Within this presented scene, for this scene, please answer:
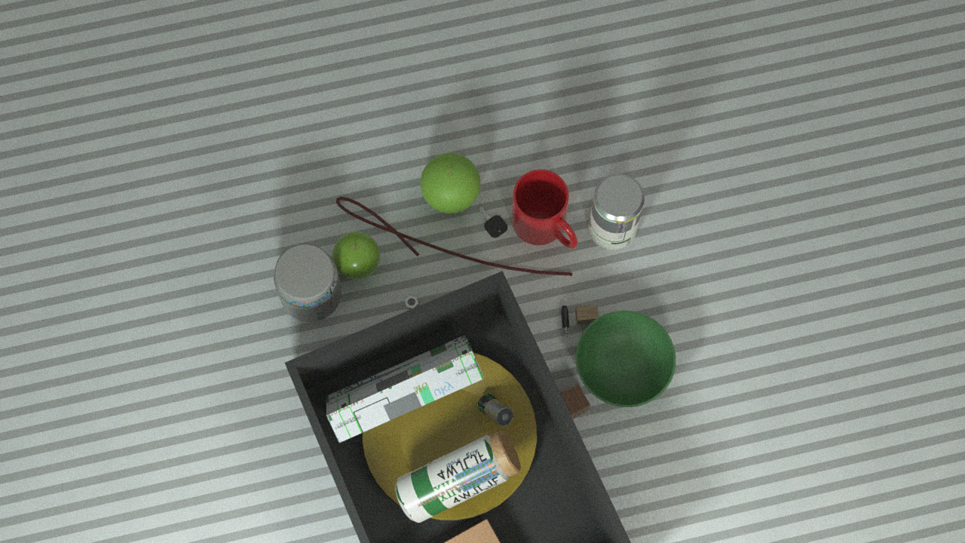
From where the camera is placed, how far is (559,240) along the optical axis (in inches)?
87.45

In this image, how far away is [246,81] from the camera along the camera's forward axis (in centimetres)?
232.3

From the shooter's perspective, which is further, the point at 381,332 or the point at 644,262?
the point at 644,262

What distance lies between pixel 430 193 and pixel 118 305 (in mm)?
446

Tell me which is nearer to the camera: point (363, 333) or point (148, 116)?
point (363, 333)

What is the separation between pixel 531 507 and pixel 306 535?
29.2 centimetres

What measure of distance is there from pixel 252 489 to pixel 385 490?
17.5cm

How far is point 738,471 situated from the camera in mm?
2146

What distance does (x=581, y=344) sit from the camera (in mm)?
2159

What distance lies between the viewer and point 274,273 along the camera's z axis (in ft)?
7.059

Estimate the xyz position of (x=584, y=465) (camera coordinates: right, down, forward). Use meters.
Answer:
(0.126, 0.239, 2.029)

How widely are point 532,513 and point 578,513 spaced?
0.059 meters

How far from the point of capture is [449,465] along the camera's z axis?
2045 millimetres

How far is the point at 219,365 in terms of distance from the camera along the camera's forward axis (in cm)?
219.0

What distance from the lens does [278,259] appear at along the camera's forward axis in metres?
2.139

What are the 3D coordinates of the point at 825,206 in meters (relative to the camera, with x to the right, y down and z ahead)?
(0.472, -0.090, 2.264)
